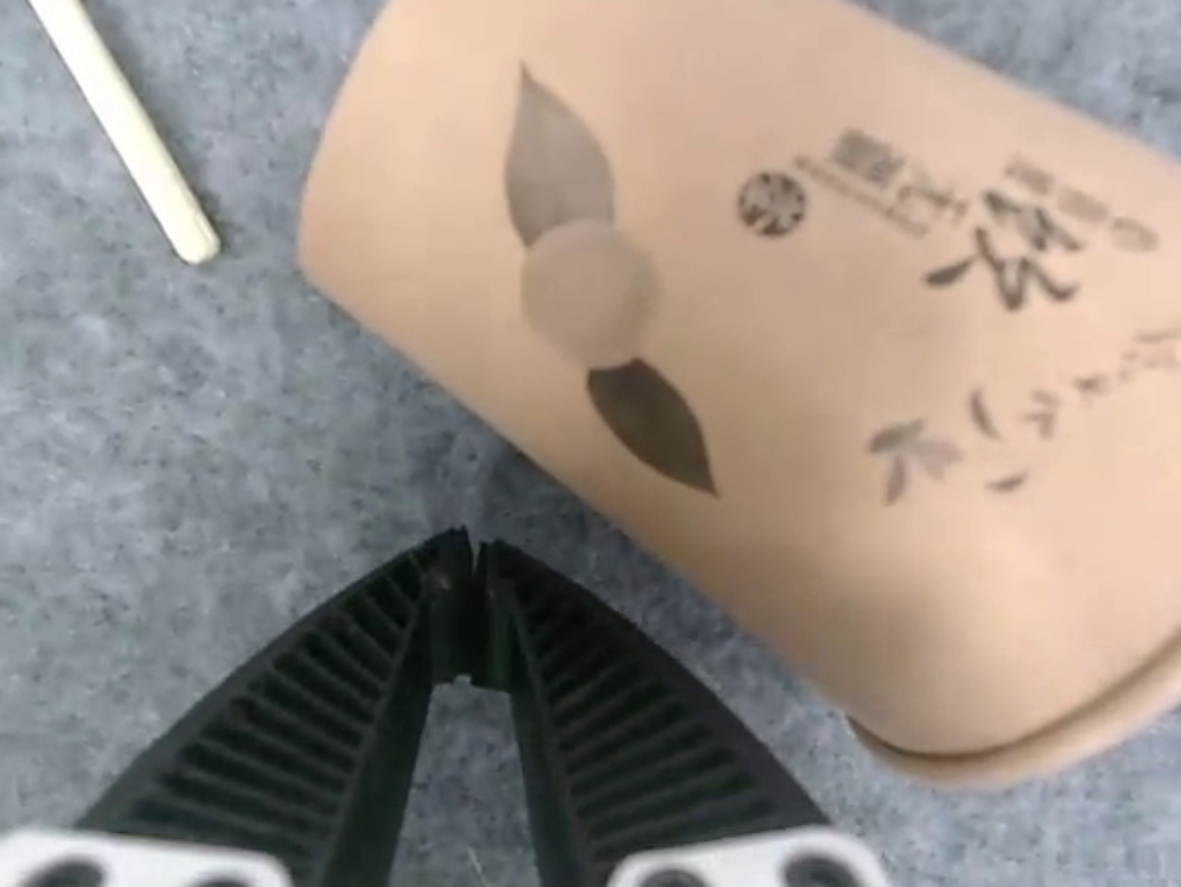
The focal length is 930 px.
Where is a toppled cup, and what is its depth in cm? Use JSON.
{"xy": [791, 332], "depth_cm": 7.9}
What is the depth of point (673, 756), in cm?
8.6
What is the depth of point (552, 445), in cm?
9.6
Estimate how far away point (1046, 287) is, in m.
0.076
